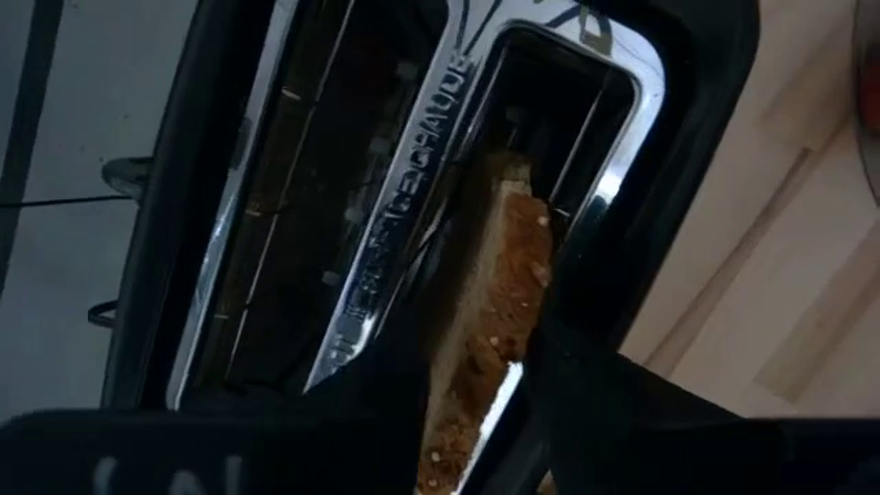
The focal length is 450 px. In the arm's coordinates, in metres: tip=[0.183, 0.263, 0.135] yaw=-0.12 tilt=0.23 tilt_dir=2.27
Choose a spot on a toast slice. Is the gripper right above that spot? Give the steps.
Toast slice: pixel (498, 297)
Spot straight below the gripper: (484, 329)
Error right in the image ≈ 0.004 m
Error up in the image ≈ 0.015 m
Image right, in the arm's axes = (cos(yaw), sin(yaw)) = (cos(-0.12), sin(-0.12)) = (0.993, -0.120)
Image up, in the arm's axes = (-sin(yaw), cos(yaw)) = (0.120, 0.993)
Move = error right × image right + error up × image up = 0.004 × (0.993, -0.120) + 0.015 × (0.120, 0.993) = (0.006, 0.014) m
Target = tip + move = (0.183, 0.263) + (0.006, 0.014) = (0.189, 0.277) m
Distance to move = √(0.006² + 0.014²) = 0.015 m
Lined up (within 0.02 m)? 0.015 < 0.02, so yes
